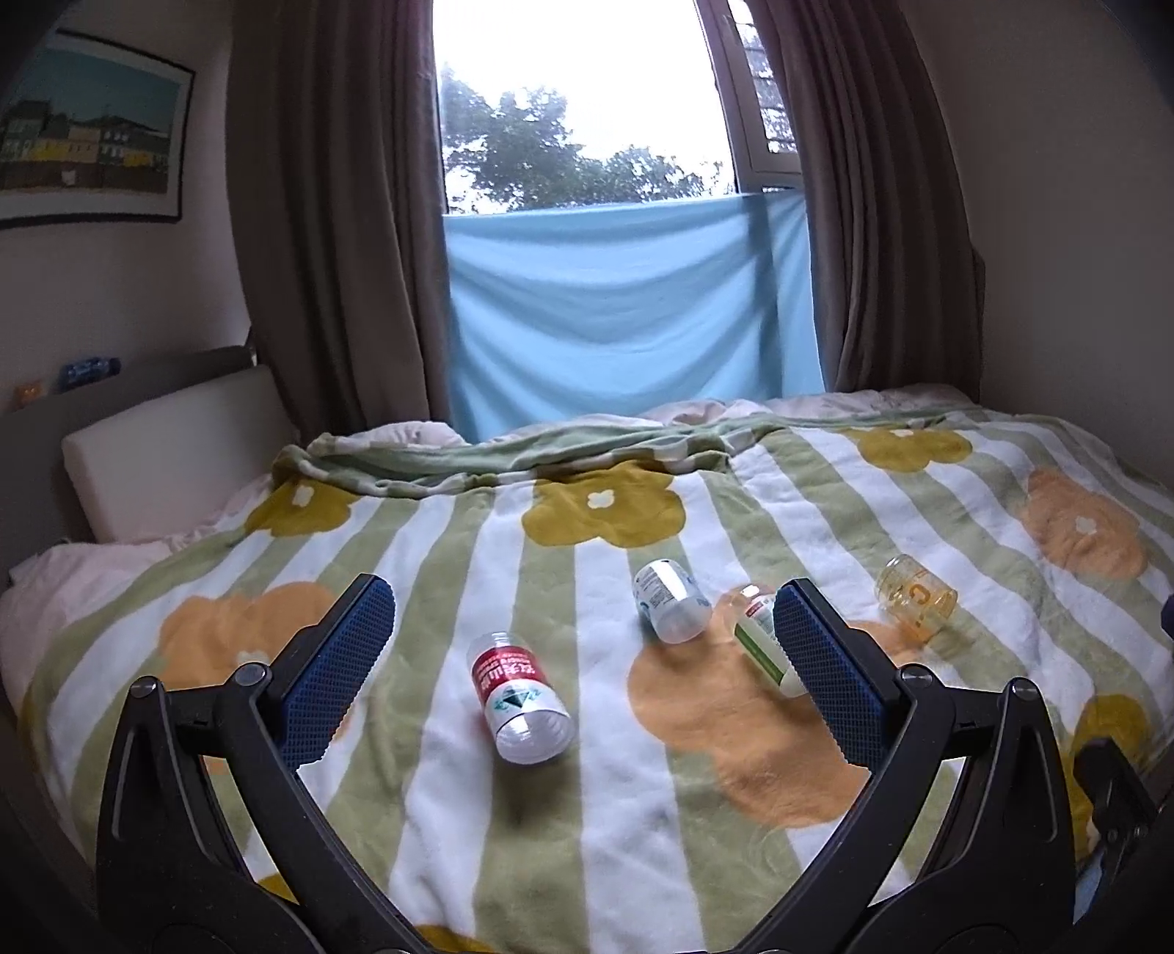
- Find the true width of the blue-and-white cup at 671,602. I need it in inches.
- 2.3in
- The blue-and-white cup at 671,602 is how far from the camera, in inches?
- 16.1in
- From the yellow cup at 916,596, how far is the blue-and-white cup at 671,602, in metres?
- 0.247m
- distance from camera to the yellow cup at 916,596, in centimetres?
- 33.3cm
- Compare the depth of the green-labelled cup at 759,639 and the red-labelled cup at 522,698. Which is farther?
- The green-labelled cup
